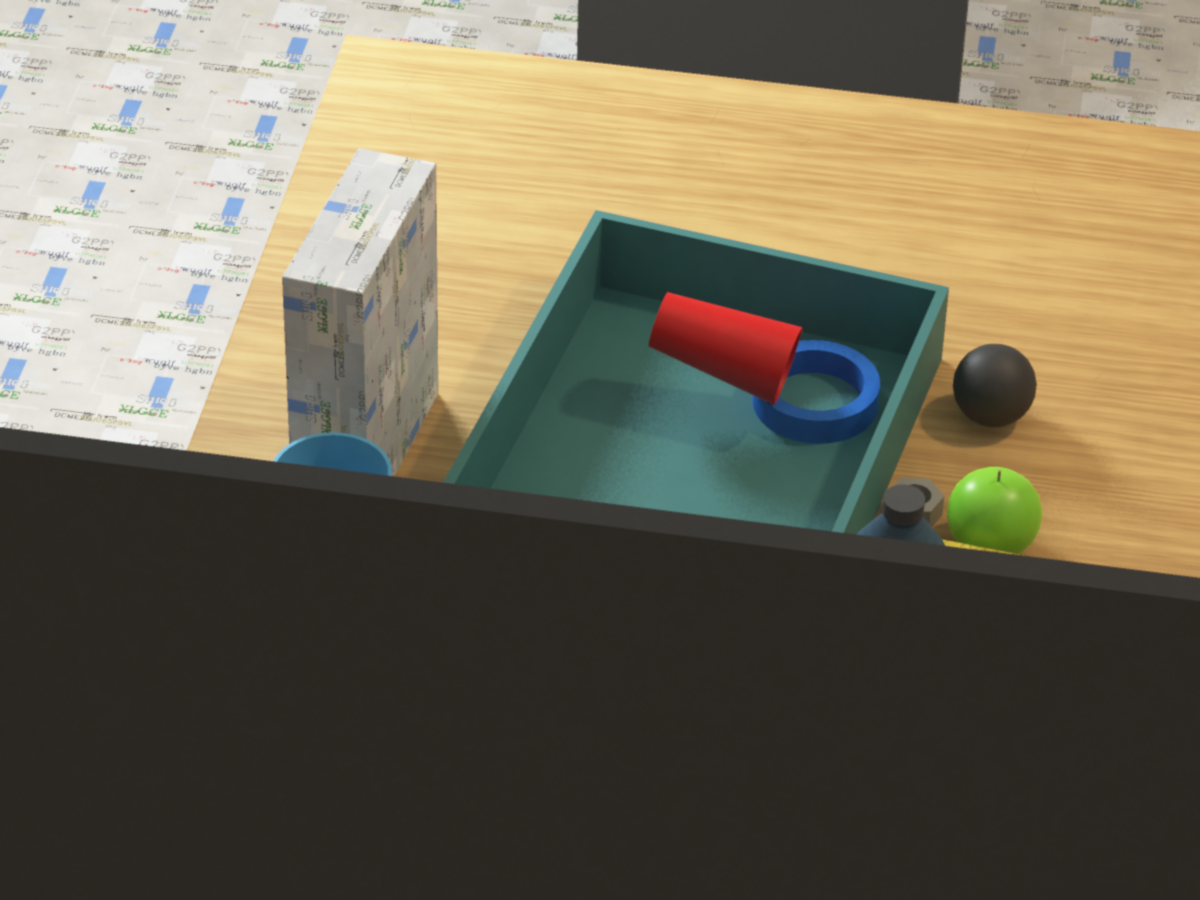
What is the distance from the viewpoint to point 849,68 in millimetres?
4662

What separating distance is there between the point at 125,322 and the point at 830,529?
1.69m

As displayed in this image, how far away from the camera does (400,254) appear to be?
2.88 meters

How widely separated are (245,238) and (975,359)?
5.694ft

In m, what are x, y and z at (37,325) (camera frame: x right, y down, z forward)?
(-0.656, -0.145, 4.458)

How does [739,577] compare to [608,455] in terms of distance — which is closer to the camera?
[739,577]

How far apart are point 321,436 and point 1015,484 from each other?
52.7 cm

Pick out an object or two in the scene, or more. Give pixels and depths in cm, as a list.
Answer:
- box (366,307): 281.9 cm
- ball (994,385): 301.1 cm

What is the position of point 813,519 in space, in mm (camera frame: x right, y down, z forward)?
(166, 54, 2964)

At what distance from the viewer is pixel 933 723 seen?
2293 mm

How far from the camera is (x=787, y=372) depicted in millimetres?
3046

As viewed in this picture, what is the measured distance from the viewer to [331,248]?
2.84 meters

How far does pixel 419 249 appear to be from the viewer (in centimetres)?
292.9

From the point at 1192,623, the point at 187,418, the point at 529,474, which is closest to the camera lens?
the point at 1192,623

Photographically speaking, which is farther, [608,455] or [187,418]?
[187,418]

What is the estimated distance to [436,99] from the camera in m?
3.38

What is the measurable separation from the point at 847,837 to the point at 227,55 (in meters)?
2.69

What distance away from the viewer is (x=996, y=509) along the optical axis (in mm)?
2892
